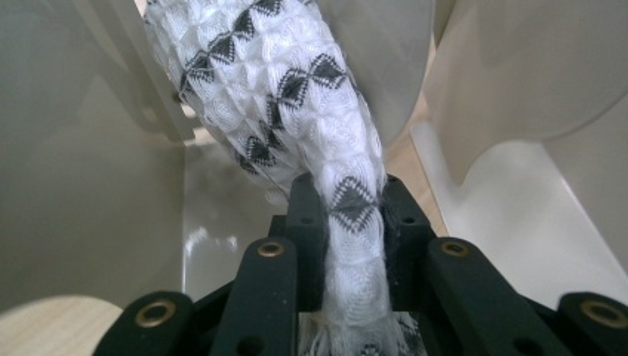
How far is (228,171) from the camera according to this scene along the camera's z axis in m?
0.195

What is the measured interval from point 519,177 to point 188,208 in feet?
0.659

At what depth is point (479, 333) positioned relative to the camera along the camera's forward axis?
0.162 ft

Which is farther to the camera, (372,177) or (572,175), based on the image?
(572,175)

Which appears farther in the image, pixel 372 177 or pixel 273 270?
pixel 372 177

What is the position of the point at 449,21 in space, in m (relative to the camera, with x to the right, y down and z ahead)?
(0.072, -0.084, 0.171)

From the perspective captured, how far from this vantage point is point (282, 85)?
0.288 ft

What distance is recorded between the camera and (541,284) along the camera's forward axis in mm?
166

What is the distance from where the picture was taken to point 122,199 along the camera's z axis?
12.7cm

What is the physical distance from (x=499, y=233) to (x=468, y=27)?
0.365 ft

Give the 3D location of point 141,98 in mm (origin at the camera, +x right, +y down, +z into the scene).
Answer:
(-86, -39, 158)

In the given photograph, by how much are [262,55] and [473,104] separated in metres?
0.115

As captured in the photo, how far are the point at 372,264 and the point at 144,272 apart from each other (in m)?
0.100

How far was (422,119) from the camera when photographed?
22.3 cm

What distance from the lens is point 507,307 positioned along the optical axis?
5.4cm

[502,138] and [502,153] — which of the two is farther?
[502,153]

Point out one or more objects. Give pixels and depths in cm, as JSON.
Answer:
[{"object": "white cloth", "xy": [296, 111], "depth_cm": 8.7}]

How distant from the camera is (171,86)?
162 mm
